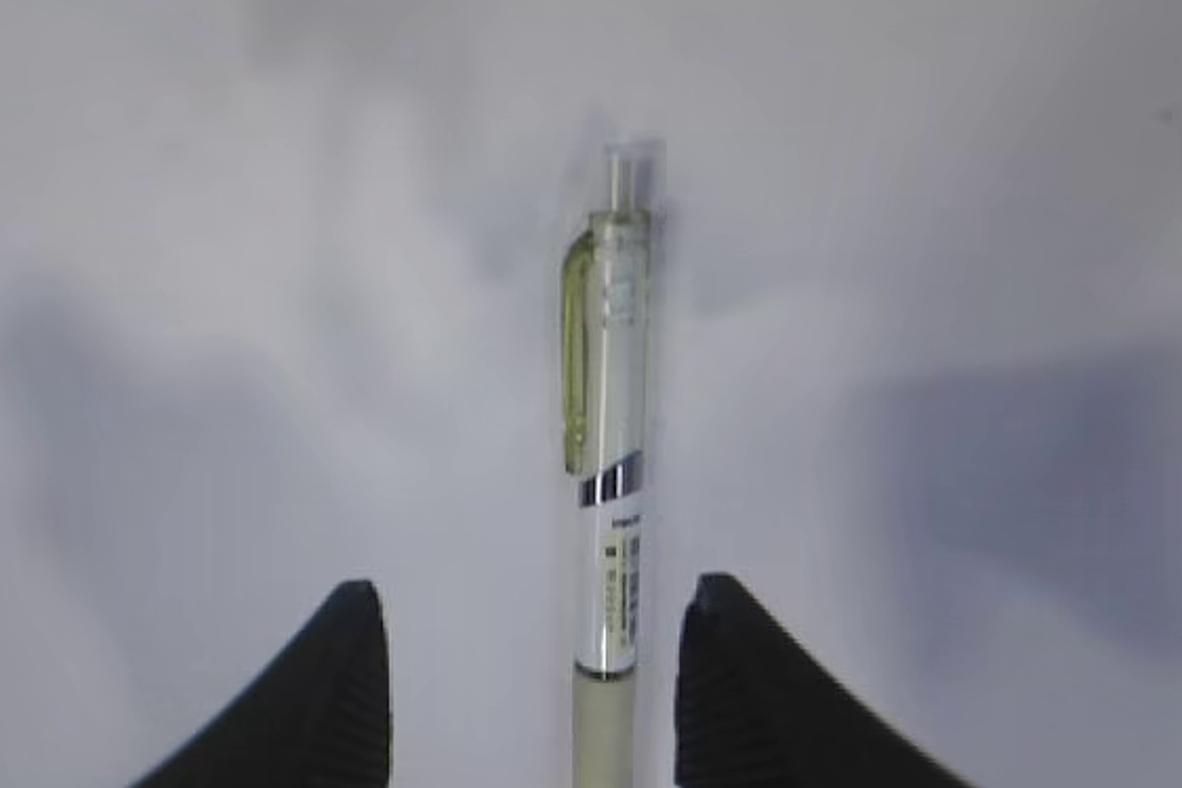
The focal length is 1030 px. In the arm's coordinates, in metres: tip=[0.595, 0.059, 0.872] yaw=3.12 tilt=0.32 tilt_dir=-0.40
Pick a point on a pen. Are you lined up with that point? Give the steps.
Pen: pixel (604, 278)
Spot straight below the gripper: (631, 420)
Error right in the picture ≈ -0.007 m
Error up in the picture ≈ 0.025 m
Picture right, in the arm's axes = (cos(yaw), sin(yaw)) = (cos(3.12), sin(3.12)) = (-1.000, 0.022)
Picture up, in the arm's axes = (-sin(yaw), cos(yaw)) = (-0.022, -1.000)
Move = error right · picture right + error up · picture up = -0.007 · (-1.000, 0.022) + 0.025 · (-0.022, -1.000) = (0.006, -0.025) m
Target = tip + move = (0.595, 0.059) + (0.006, -0.025) = (0.601, 0.034) m
Distance to move = √(0.006² + (-0.025)²) = 0.026 m
Lined up (within 0.02 m)? 0.026 ≥ 0.02, so no
